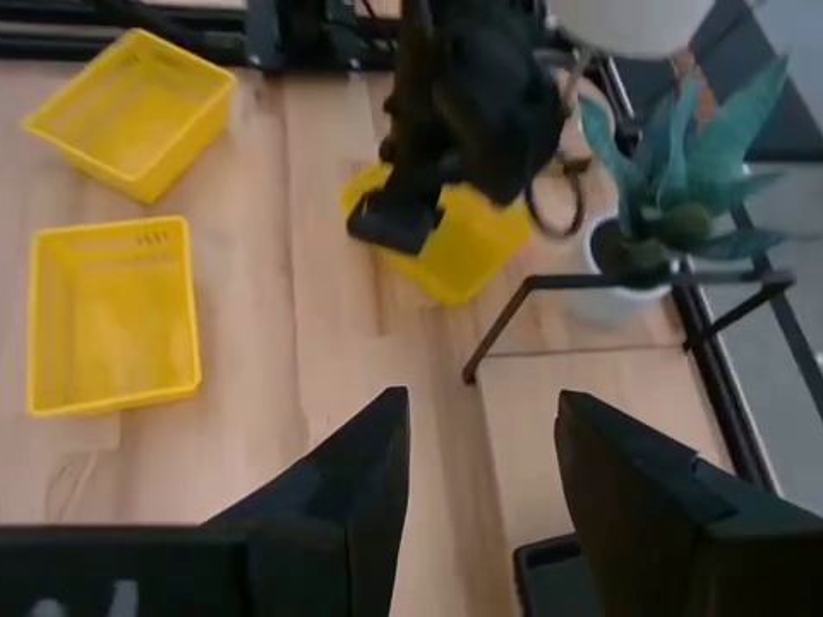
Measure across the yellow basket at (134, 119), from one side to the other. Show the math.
Physical size ≈ 12.5 cm
Opposite edges: (89, 65), (191, 161)
Size in pixels = sqrt((191 - 89)^2 + (161 - 65)^2) = 140 px
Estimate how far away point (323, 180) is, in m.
0.57
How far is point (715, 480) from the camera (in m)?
0.07
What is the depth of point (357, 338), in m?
0.51
